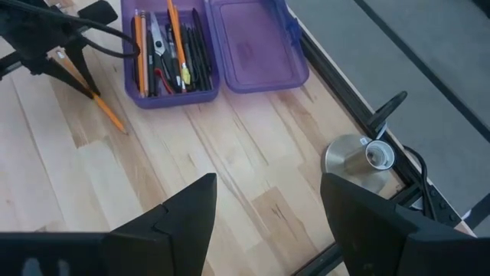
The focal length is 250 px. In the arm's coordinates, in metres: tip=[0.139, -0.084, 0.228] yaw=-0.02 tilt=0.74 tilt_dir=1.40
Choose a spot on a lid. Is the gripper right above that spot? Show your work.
Lid: at (254, 27)
Spot straight below the gripper: (229, 218)
Gap right in the image ≈ 0.035 m
Gap up in the image ≈ 0.338 m
Image right, in the arm's axes = (cos(yaw), sin(yaw)) = (cos(-0.02), sin(-0.02)) = (1.000, -0.020)
Image up, in the arm's axes = (-sin(yaw), cos(yaw)) = (0.020, 1.000)
Move = gap right × image right + gap up × image up = 0.035 × (1.000, -0.020) + 0.338 × (0.020, 1.000) = (0.042, 0.337) m
New position = tip + move = (0.139, -0.084) + (0.042, 0.337) = (0.181, 0.253) m
Length of the move = √(0.042² + 0.337²) = 0.340 m
Lined up (within 0.02 m)? 0.340 ≥ 0.02, so no
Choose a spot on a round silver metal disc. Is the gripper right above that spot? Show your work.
Round silver metal disc: at (373, 180)
Spot straight below the gripper: (229, 218)
Gap right in the image ≈ 0.204 m
Gap up in the image ≈ 0.054 m
Image right, in the arm's axes = (cos(yaw), sin(yaw)) = (cos(-0.02), sin(-0.02)) = (1.000, -0.020)
Image up, in the arm's axes = (-sin(yaw), cos(yaw)) = (0.020, 1.000)
Move = gap right × image right + gap up × image up = 0.204 × (1.000, -0.020) + 0.054 × (0.020, 1.000) = (0.205, 0.050) m
New position = tip + move = (0.139, -0.084) + (0.205, 0.050) = (0.344, -0.034) m
Length of the move = √(0.205² + 0.050²) = 0.211 m
Lined up (within 0.02 m)? 0.211 ≥ 0.02, so no
